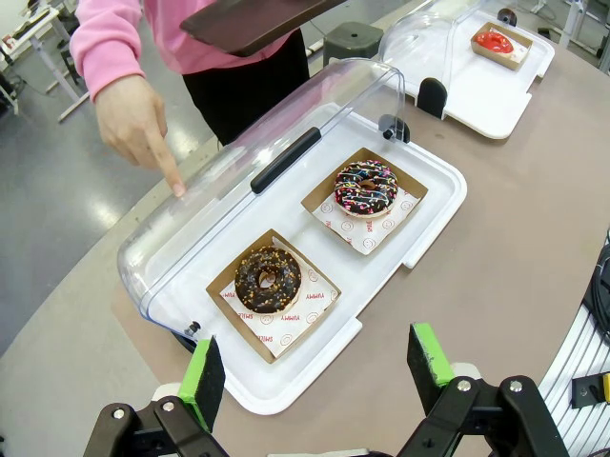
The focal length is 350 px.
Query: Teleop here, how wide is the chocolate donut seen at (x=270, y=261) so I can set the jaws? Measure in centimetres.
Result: 9.1
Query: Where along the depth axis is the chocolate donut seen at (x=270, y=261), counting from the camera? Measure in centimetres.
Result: 46.3
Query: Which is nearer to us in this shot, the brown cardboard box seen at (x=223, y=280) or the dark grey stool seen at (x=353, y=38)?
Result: brown cardboard box
